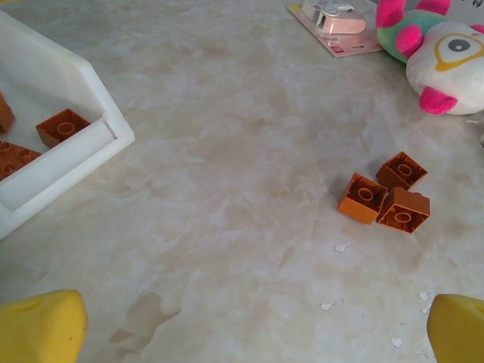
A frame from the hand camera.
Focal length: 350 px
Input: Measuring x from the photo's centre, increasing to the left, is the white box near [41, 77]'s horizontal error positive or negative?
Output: positive
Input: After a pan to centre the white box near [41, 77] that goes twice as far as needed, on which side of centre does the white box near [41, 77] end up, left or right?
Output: right
